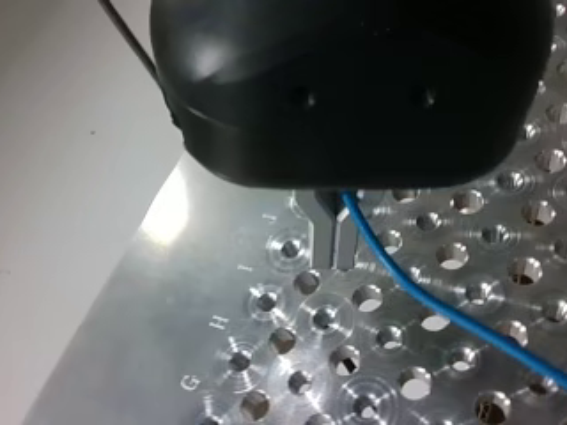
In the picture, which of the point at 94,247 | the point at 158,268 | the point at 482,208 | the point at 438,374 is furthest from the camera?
the point at 94,247

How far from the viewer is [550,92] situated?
0.184 m

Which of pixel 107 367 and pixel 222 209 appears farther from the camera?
pixel 222 209

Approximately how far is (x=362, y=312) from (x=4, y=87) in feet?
4.565

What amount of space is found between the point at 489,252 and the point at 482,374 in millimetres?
37

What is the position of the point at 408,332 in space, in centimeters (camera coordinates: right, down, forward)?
(3.6, 3.4, 15.4)

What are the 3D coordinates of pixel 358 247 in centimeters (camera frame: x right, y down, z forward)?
(2.4, 1.1, 17.0)

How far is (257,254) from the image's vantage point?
0.600 ft

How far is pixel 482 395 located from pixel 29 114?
128.8cm

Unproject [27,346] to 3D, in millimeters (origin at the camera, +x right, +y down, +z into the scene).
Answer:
(-415, 217, 879)

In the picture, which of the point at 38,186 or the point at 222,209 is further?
the point at 38,186

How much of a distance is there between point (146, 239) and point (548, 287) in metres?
0.135

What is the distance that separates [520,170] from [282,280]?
0.274ft

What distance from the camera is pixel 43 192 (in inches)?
42.27

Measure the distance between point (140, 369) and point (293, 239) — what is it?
0.211ft

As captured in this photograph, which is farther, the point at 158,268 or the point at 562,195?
the point at 158,268

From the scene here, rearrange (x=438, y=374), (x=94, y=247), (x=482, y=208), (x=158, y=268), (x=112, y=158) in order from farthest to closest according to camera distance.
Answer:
(x=112, y=158)
(x=94, y=247)
(x=158, y=268)
(x=482, y=208)
(x=438, y=374)

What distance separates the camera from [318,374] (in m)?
0.154

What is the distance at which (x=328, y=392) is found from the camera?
0.494ft

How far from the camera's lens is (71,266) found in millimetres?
950

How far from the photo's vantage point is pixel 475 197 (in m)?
0.171

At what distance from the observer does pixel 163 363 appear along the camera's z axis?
0.170 metres

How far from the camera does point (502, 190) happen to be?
169 mm
